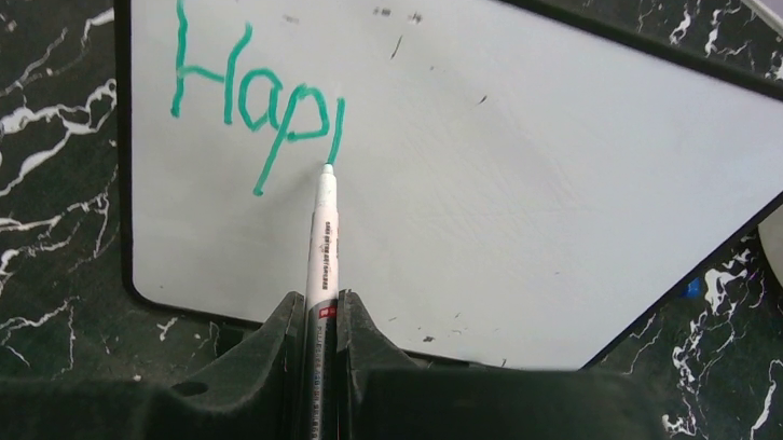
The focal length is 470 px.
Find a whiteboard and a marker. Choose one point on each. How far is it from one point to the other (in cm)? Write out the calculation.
Whiteboard: pixel (555, 164), depth ~ 20.8 cm
Marker: pixel (317, 426), depth ~ 10.9 cm
Gap across the image ~ 12.8 cm
Depth gap = 20.8 - 10.9 = 9.9 cm
Straight-line distance = sqrt(gap across the image**2 + depth gap**2) = sqrt(12.8**2 + 9.9**2) = 16.2 cm
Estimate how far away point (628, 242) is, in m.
0.235
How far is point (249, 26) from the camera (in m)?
0.170
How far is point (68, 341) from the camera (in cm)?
27.9
